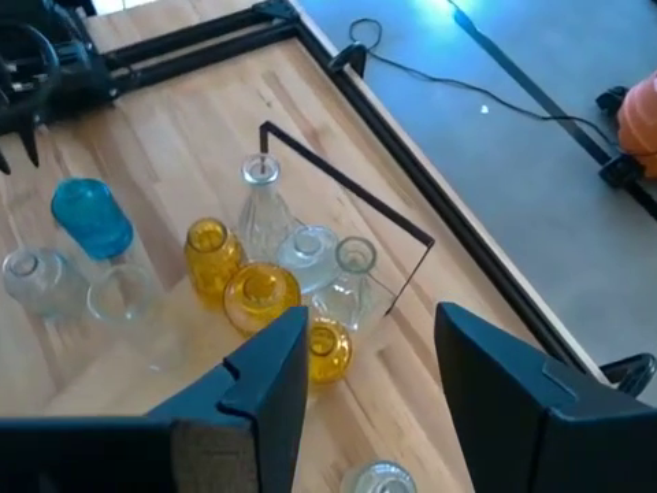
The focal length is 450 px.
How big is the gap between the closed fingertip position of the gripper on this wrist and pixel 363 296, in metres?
0.352

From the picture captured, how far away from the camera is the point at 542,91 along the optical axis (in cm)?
198.3

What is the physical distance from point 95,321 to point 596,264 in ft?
5.425

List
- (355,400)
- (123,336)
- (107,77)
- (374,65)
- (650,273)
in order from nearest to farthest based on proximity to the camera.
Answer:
(123,336) → (355,400) → (107,77) → (650,273) → (374,65)

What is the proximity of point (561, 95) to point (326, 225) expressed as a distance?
186.3 centimetres

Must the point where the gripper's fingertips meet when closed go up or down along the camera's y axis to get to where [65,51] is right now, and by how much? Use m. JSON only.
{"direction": "up", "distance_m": 0.261}

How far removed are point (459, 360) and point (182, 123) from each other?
0.645m

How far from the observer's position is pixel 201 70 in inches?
27.65

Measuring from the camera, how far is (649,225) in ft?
5.573

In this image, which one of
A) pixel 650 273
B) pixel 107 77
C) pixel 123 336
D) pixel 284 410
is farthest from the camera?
pixel 650 273

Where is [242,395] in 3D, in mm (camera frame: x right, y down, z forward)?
(-12, 21, 62)

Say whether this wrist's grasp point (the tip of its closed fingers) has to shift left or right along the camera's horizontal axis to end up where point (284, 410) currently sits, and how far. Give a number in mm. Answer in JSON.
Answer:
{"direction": "left", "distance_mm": 19}

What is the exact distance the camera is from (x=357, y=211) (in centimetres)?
60.9

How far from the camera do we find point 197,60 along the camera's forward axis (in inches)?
27.51

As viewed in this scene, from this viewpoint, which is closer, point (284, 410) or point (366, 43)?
point (284, 410)

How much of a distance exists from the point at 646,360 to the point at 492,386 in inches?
21.91

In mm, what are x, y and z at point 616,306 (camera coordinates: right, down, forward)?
(1006, 209, 1529)

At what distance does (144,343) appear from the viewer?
18.23 inches

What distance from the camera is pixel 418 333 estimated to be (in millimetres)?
538

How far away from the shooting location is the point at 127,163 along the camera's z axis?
0.613 m

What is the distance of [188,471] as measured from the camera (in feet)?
0.124

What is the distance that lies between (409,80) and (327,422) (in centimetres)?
176.7

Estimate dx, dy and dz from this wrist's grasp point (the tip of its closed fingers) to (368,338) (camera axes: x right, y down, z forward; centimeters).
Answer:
(3.7, 9.2, 42.2)

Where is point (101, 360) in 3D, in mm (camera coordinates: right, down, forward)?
(-231, 117, 451)

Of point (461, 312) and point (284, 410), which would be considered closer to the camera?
point (284, 410)

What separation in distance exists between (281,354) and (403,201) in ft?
1.850

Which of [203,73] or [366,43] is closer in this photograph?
[203,73]
